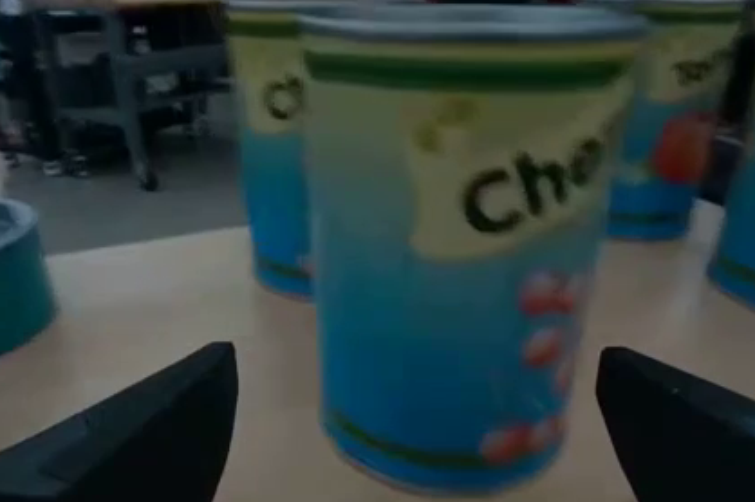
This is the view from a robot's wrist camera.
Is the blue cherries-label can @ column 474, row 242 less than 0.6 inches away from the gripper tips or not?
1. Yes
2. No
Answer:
2
